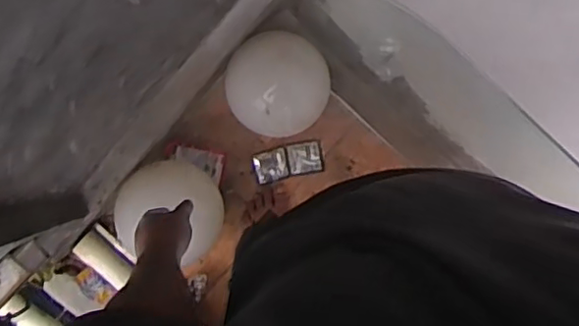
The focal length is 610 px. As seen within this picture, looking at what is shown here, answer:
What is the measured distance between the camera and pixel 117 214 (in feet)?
4.096

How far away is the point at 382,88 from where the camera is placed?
136.7cm

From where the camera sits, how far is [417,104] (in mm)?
1336

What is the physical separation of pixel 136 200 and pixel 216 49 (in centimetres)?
35.9

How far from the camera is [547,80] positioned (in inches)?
35.90

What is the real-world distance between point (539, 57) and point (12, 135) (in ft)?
2.293

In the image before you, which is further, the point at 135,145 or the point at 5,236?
the point at 135,145

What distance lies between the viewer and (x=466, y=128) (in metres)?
1.286

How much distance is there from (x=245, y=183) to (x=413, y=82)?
443 millimetres

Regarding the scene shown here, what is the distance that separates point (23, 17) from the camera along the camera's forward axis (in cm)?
41.6

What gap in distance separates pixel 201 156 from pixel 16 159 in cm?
75.3

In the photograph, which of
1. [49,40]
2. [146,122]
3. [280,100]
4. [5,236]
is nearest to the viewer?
[49,40]

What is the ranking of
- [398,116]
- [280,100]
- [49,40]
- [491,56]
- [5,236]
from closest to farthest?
1. [49,40]
2. [5,236]
3. [491,56]
4. [280,100]
5. [398,116]

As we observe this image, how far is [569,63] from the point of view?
834 millimetres

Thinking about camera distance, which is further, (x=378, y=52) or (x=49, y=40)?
(x=378, y=52)

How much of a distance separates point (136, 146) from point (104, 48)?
1.786 ft

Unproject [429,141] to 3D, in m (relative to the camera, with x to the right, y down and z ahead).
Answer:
(0.318, -0.048, 1.385)

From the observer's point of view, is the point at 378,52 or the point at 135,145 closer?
the point at 135,145

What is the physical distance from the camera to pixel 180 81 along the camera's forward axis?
1120 mm

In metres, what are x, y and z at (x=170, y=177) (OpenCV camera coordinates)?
(-0.251, 0.030, 1.286)

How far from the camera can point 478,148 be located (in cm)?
130.2

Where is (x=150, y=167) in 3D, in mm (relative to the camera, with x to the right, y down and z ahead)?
(-294, 9, 1291)

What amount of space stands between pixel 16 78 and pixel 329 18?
0.881m
